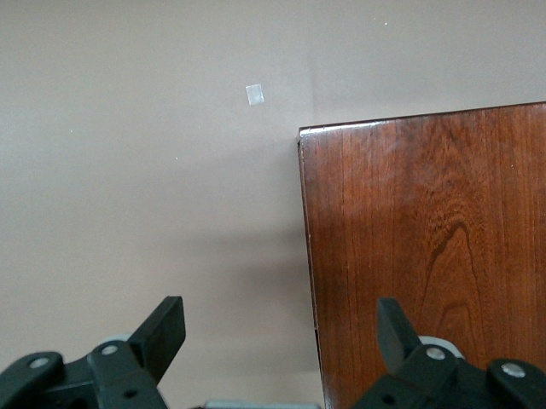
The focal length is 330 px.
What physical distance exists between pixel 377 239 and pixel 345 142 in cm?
10.7

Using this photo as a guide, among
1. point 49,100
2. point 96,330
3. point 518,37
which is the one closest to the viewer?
point 518,37

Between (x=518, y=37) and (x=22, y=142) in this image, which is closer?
(x=518, y=37)

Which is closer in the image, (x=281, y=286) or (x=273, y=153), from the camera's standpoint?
(x=273, y=153)

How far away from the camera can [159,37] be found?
0.519 m

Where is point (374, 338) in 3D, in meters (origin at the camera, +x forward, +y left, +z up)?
(0.366, -0.109, -0.145)

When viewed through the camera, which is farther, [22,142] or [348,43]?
[22,142]

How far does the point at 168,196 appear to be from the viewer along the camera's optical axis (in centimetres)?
55.8

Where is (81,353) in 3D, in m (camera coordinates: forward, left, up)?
(0.612, 0.363, -0.271)

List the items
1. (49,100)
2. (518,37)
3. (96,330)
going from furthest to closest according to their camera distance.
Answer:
(96,330) > (49,100) > (518,37)

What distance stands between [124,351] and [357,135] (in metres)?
0.289

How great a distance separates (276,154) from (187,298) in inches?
11.73

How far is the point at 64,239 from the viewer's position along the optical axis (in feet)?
1.895

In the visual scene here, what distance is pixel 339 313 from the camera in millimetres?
362

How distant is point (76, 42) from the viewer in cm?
52.4

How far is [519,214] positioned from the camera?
0.339 metres

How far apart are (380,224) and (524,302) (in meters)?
0.182

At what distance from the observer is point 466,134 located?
32.9 centimetres

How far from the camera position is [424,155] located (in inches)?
13.09

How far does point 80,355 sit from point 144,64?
1.764ft

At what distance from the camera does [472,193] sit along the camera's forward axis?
1.107ft

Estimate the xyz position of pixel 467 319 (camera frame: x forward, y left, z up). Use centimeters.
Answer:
(36.2, -21.2, -12.3)

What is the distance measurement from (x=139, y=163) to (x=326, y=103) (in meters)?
0.323
